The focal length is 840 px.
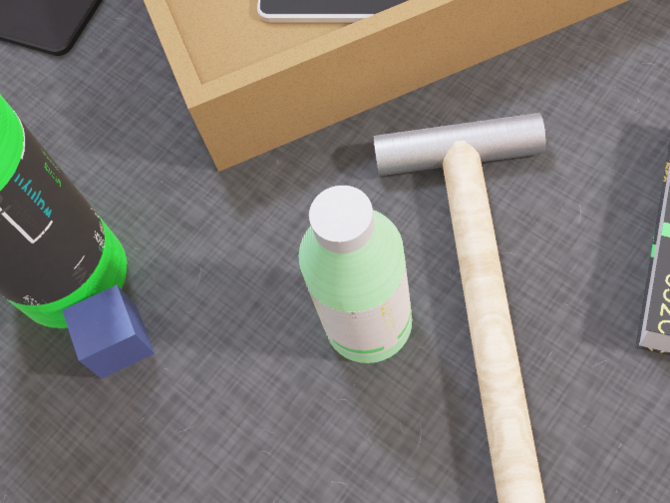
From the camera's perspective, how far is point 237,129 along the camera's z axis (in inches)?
21.86

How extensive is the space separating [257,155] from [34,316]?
0.181m

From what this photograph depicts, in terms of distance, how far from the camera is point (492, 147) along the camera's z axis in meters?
0.543

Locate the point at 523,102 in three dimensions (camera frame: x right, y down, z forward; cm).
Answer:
(13.1, -10.3, 58.0)

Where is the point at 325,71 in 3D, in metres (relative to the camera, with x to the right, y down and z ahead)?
(-0.006, -0.115, 0.540)

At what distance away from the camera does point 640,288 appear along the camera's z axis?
51.2cm

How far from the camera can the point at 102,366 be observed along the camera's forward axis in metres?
0.518

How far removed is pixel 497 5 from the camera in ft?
1.810

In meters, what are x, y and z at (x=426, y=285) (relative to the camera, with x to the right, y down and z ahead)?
(0.058, 0.022, 0.530)

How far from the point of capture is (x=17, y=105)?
0.634m

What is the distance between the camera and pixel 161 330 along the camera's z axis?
540 millimetres

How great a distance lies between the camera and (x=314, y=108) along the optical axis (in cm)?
56.8

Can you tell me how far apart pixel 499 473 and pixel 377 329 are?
4.02 inches

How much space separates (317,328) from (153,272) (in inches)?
4.67

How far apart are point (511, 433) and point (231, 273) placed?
207 millimetres

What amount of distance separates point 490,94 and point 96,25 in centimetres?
30.9

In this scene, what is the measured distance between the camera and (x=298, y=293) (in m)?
0.539
